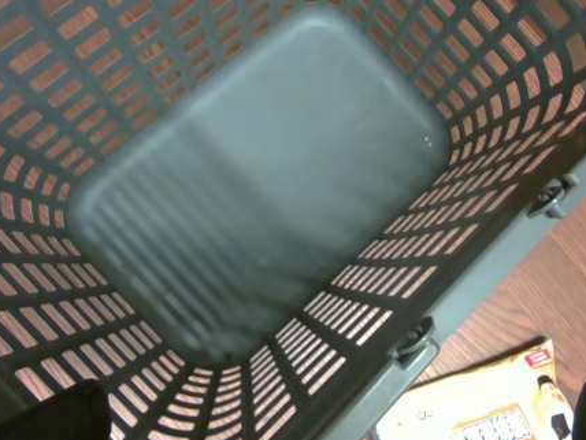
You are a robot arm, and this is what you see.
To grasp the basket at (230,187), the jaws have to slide left.
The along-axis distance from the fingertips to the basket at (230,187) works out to 35.8 centimeters.
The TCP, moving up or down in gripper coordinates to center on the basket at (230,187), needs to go 7.0 centimeters down.
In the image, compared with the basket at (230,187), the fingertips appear lower.
